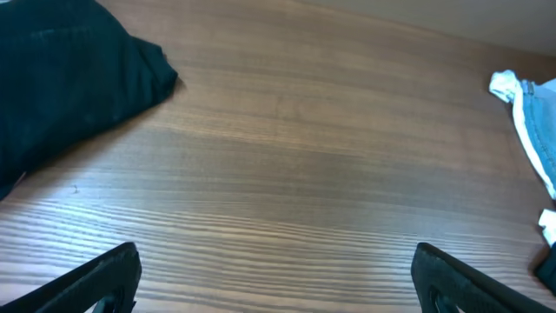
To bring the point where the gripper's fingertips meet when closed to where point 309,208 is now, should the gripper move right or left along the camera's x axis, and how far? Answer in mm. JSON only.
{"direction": "right", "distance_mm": 45}

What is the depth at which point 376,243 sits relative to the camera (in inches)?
16.07

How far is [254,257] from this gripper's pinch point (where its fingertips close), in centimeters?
28.7

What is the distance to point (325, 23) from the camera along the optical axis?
2.001 feet

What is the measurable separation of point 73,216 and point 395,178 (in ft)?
1.52

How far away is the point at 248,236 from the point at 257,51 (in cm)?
34.1

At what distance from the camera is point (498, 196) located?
0.50 meters

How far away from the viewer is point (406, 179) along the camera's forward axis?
0.47m

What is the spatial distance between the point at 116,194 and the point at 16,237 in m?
0.11

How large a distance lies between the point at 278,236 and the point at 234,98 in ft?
0.77

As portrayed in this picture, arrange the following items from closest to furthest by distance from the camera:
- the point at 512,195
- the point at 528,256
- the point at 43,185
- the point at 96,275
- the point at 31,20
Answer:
the point at 96,275 → the point at 43,185 → the point at 31,20 → the point at 528,256 → the point at 512,195

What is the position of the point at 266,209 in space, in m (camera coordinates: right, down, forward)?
(-0.018, 0.074, 0.395)

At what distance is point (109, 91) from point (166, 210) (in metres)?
0.18

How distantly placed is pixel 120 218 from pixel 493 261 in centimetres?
54.8

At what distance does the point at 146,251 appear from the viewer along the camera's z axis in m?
0.34

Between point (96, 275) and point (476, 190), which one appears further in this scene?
point (476, 190)

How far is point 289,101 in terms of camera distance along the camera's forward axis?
49.3 centimetres

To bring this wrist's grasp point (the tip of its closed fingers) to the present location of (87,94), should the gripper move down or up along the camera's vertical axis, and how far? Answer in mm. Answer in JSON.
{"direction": "up", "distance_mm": 115}

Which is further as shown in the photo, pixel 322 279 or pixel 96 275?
pixel 322 279

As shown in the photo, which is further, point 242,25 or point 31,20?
point 242,25

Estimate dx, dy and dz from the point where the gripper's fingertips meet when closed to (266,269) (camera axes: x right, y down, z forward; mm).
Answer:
(-16, 110, 264)

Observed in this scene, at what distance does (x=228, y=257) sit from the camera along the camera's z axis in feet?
1.17

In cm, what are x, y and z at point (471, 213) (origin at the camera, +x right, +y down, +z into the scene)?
(32.1, 9.4, 46.8)

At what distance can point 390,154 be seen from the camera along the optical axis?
487 mm

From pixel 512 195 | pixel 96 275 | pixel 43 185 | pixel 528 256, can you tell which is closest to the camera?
pixel 96 275

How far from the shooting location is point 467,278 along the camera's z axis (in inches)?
2.72

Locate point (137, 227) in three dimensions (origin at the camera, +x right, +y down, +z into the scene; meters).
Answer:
(-0.177, 0.087, 0.349)
